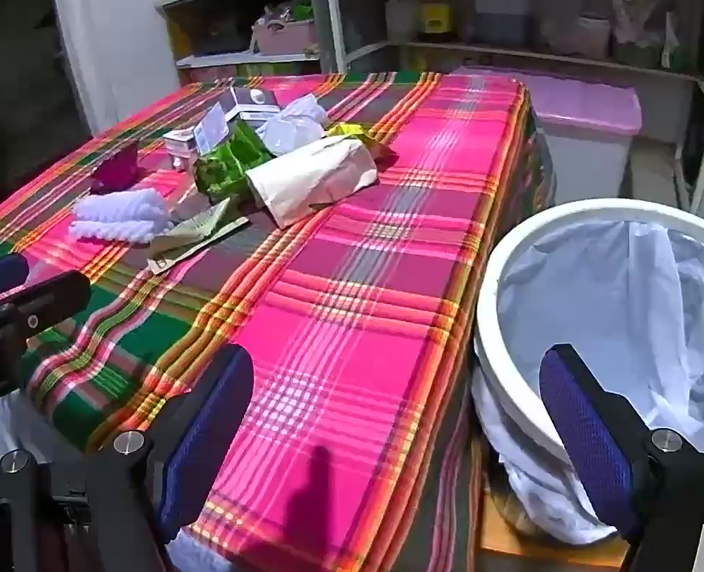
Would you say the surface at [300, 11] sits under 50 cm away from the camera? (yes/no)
No.
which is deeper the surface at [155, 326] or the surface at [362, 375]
The surface at [155, 326].
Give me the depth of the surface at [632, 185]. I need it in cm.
~115.2 cm.
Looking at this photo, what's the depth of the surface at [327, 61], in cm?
~113.5 cm.
